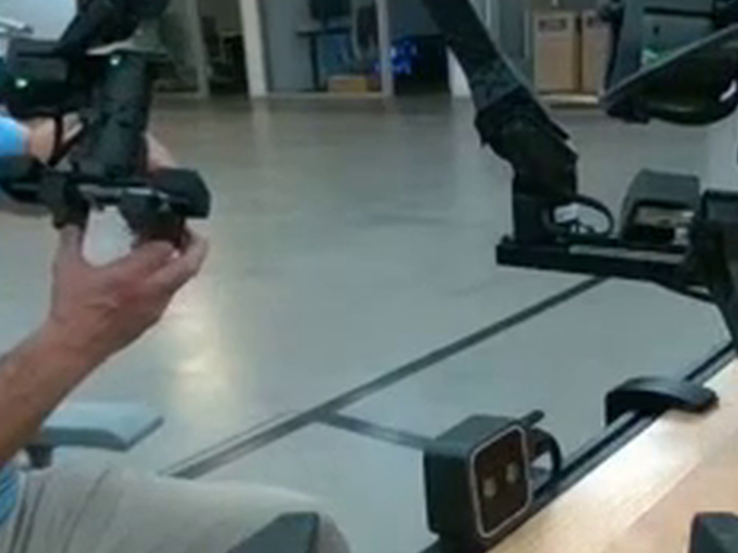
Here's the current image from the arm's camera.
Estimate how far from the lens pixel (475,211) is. Pixel (475,211) sits about 5000 mm away.
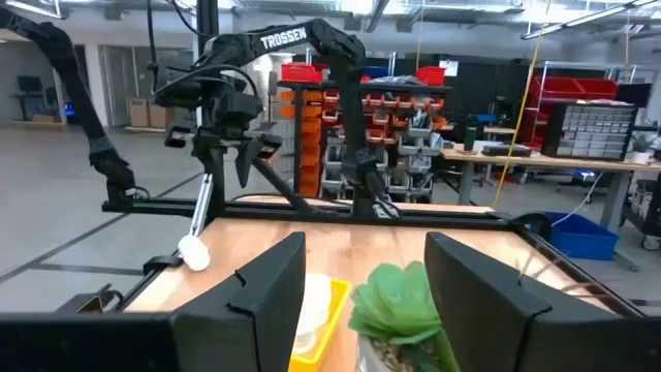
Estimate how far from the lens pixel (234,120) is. Pixel (234,120) sits about 542 mm away.
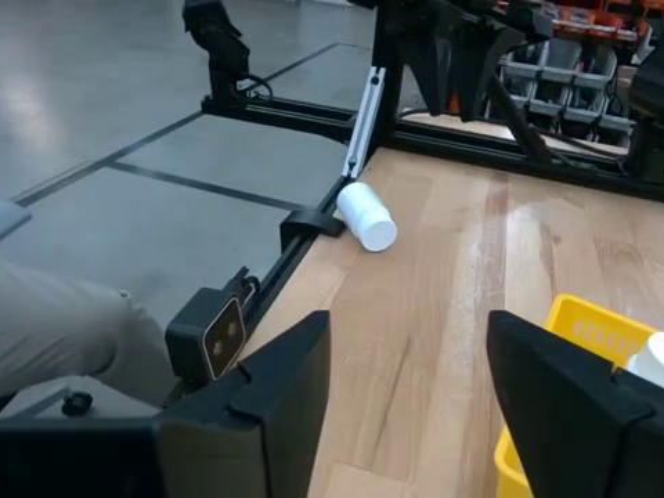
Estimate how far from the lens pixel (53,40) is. Pixel (53,40) sits about 4187 mm away.
